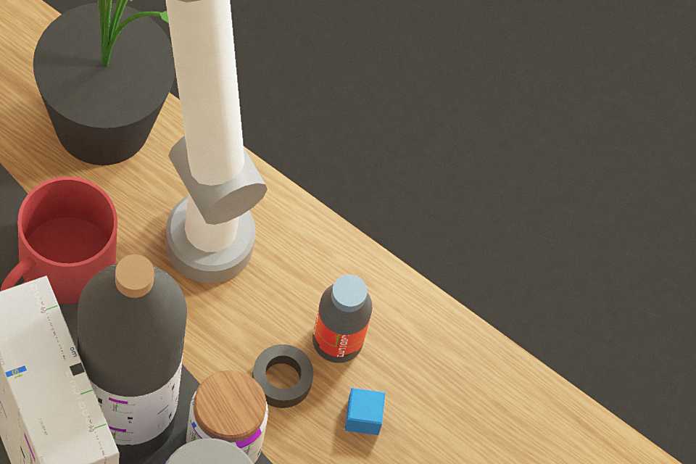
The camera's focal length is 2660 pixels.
1. Which lies at the greater depth: the block located at <365, 411> or point <610, 167>?
point <610, 167>
2. Please report the distance between the lens and the mug located at <64, 236>. [metres]
2.42
3. Is point <210, 206> nearer to the camera than point <523, 3>, or the other way round?
point <210, 206>
4. From this vantage point, how far off is the jar located at <230, 412>? [metres]
2.26
5. Is point <173, 90> more remote from the camera than point <91, 322>? Return a boolean.
true
6. Give me the range from the camera to point <211, 269>. [metres]
2.39
7. If I'm looking through this camera, how far away is point <31, 463>? [metres]
2.18
8. Distance of point <211, 269> relative to the jar located at <230, 412>? [metres]
0.18
